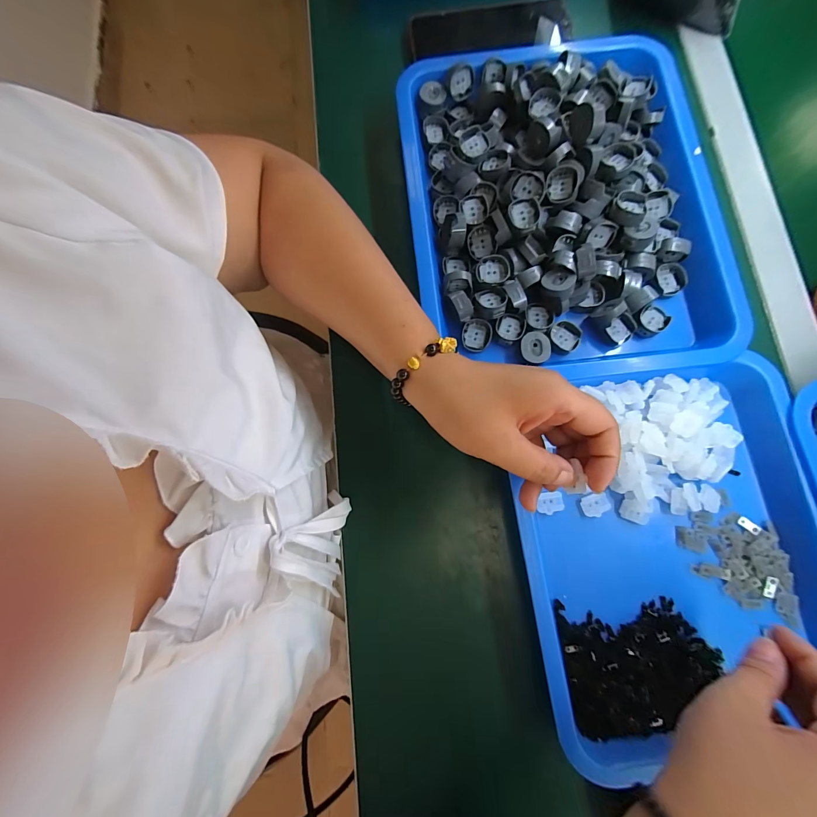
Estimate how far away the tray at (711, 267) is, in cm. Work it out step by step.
Endpoints: (407, 207), (721, 209)
Actual size ≈ 27.6 cm
Size in pixels = sqrt((721 - 407)^2 + (209 - 207)^2) = 314 px
Focal length ≈ 360 px
Distance from the camera = focal length * actual size / size in pixels = 360 * 27.6 / 314 = 31.6 cm
